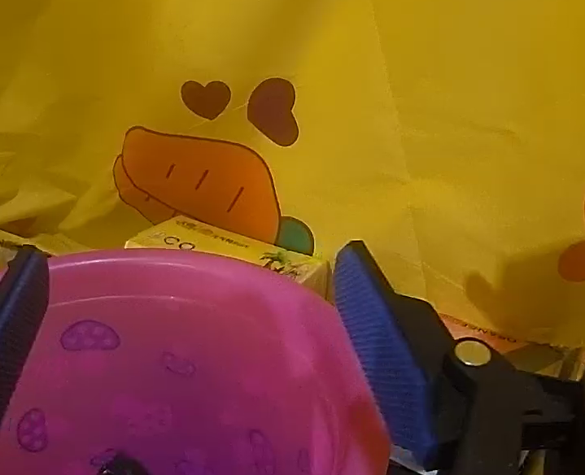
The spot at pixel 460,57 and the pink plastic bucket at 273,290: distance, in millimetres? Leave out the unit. 161
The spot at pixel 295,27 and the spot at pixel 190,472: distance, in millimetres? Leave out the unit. 320
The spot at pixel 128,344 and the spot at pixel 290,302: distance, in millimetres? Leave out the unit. 118
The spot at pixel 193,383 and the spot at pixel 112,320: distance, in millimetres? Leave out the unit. 66
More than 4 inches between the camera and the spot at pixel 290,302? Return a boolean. true
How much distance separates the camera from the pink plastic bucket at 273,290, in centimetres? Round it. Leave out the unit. 26
